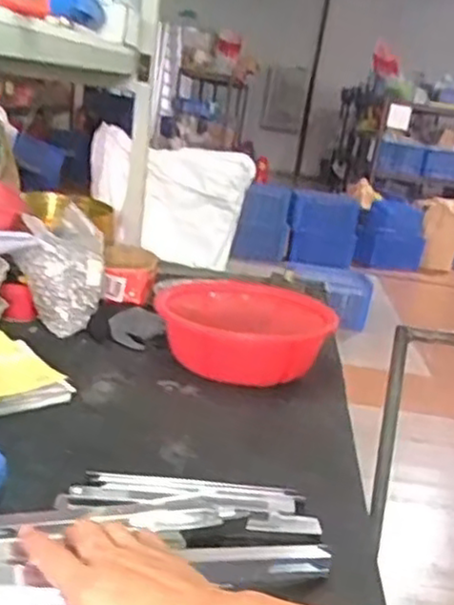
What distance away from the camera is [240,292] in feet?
3.645

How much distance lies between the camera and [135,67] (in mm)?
1302

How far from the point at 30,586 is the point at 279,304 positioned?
2.293 ft

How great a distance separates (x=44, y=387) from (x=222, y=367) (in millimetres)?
238

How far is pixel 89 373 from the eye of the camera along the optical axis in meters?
0.935

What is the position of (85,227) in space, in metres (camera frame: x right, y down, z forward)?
(-0.220, -0.111, 1.117)

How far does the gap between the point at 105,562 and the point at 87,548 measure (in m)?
0.025

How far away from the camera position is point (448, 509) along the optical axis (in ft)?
6.568

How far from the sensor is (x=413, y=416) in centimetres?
250.1

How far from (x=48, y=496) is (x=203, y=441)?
0.615 feet

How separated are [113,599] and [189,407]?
0.482 metres

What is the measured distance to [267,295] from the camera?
43.68 inches

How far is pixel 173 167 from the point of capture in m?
1.507

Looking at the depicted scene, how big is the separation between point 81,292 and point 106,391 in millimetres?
232

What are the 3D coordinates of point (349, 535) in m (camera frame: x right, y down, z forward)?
(0.113, 0.215, 0.619)

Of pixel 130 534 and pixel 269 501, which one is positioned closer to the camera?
pixel 130 534

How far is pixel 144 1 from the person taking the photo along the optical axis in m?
1.388

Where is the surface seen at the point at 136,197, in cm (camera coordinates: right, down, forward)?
(-19.5, -21.8, 156.5)

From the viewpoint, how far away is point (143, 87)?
1.358 m
